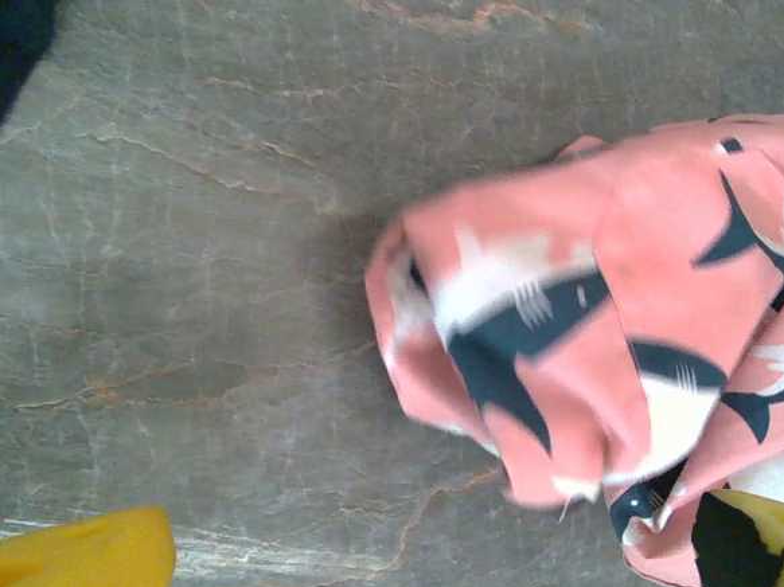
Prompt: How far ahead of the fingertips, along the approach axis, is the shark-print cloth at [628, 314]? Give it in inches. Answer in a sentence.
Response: The along-axis distance from the fingertips to the shark-print cloth at [628, 314] works out to 4.7 inches.

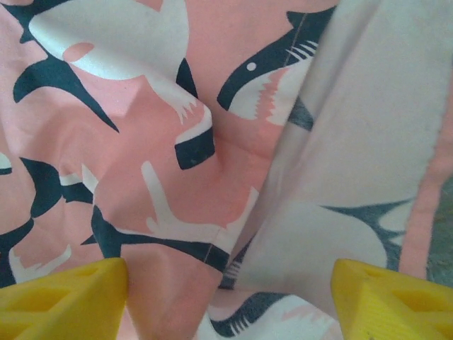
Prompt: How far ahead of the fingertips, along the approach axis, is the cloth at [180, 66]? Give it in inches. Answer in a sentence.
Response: The along-axis distance from the fingertips to the cloth at [180, 66] works out to 3.3 inches.

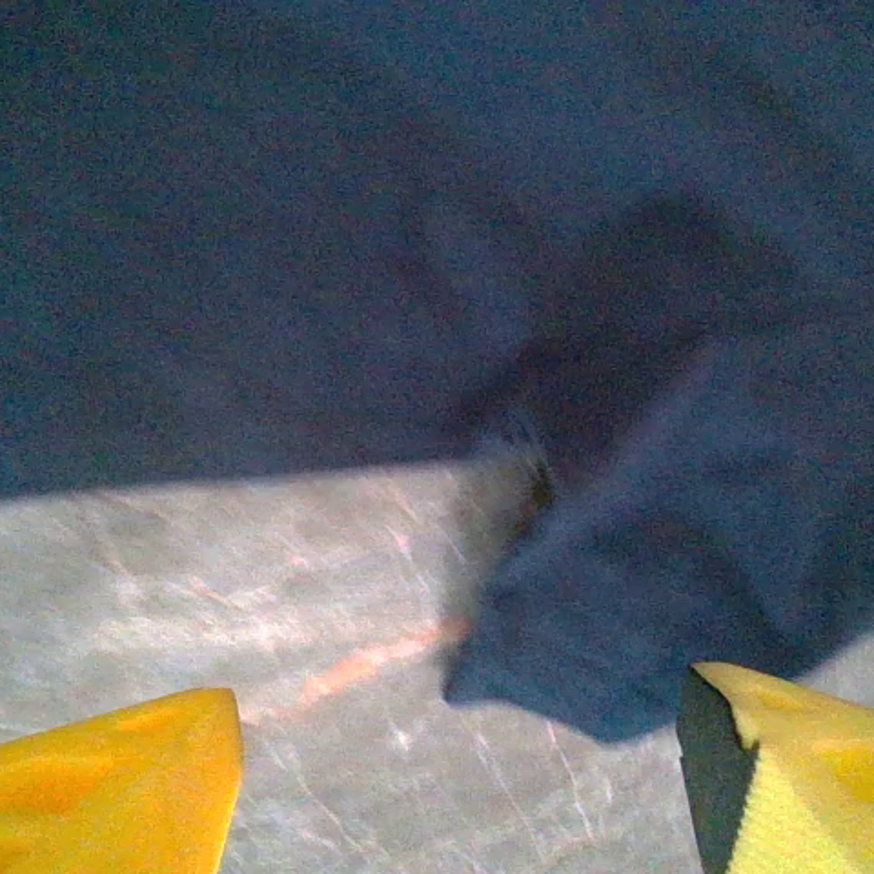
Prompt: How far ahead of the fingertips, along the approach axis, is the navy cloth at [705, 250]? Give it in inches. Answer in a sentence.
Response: The along-axis distance from the fingertips to the navy cloth at [705, 250] works out to 4.2 inches.

